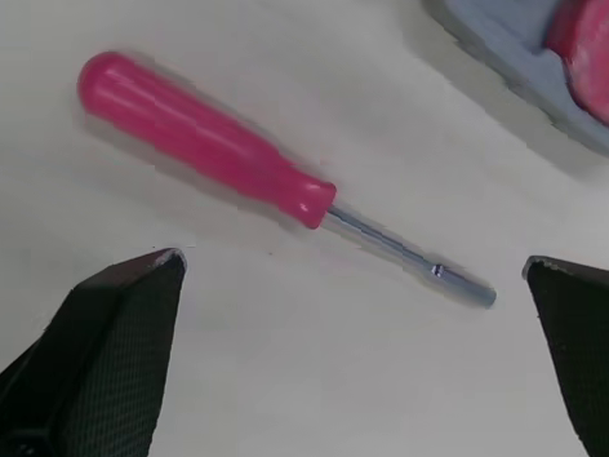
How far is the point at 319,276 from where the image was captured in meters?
0.19

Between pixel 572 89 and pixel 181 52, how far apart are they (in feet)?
0.45

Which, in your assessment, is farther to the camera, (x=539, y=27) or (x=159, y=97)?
(x=539, y=27)

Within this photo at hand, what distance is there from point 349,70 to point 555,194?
100 millimetres

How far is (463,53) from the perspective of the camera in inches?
7.01

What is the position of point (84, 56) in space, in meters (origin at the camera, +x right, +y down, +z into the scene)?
(-0.068, -0.053, 0.157)

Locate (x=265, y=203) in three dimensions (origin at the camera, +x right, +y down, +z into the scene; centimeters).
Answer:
(-1.4, -0.9, 17.9)

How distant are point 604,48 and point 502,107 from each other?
0.127 ft

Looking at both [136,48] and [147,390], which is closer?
[147,390]

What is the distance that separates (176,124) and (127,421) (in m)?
0.10

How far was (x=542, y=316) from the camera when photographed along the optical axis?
97 mm

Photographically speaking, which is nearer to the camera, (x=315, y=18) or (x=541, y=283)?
(x=541, y=283)

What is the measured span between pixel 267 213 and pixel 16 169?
0.08 meters

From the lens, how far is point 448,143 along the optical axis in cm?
18.7

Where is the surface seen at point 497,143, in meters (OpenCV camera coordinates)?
(0.074, -0.032, 0.191)

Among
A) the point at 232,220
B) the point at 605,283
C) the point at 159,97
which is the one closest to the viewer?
the point at 605,283

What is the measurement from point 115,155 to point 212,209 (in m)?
0.04

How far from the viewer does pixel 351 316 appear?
19.7 cm

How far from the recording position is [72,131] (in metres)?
0.16

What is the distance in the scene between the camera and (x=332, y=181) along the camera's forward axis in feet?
0.60

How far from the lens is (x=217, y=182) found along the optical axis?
0.17 m

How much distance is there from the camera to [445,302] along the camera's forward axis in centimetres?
20.4

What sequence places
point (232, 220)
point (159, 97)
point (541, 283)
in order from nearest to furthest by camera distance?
point (541, 283)
point (159, 97)
point (232, 220)
